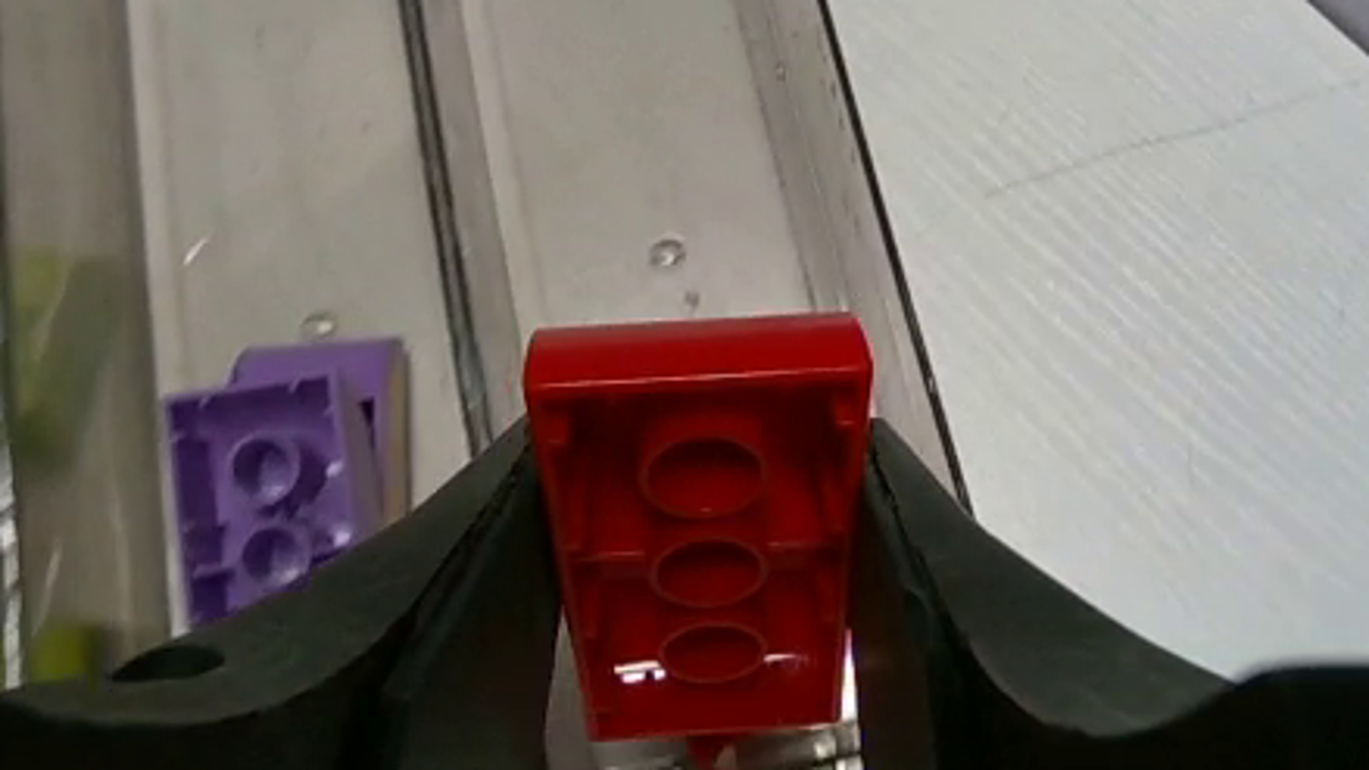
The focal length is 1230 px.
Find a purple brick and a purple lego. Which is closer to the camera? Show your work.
Purple brick: at (369, 363), depth ≈ 24.9 cm
Purple lego: at (272, 456), depth ≈ 22.0 cm
Depths: 22.0 < 24.9
Answer: purple lego
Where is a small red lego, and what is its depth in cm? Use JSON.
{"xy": [703, 441], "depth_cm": 12.5}
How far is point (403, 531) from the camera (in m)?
0.105
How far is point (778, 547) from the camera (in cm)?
13.1
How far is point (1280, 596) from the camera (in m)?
0.262
